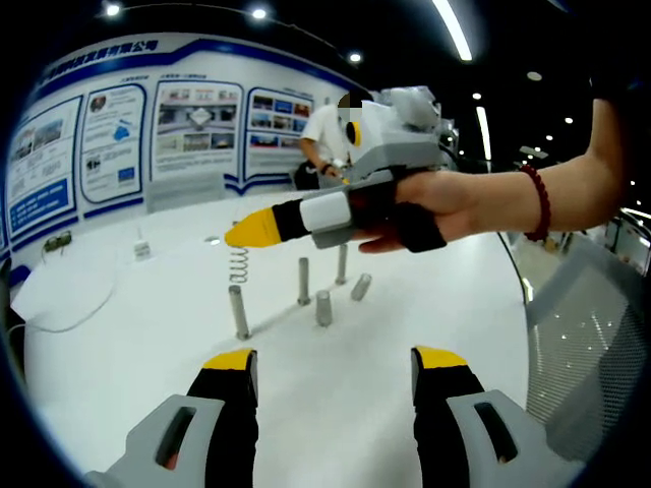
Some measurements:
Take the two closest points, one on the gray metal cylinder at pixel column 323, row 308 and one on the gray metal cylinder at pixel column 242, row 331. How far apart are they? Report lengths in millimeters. 73 mm.
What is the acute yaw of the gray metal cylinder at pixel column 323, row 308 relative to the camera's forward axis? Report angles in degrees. 3°.
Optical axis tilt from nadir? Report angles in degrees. 70°.
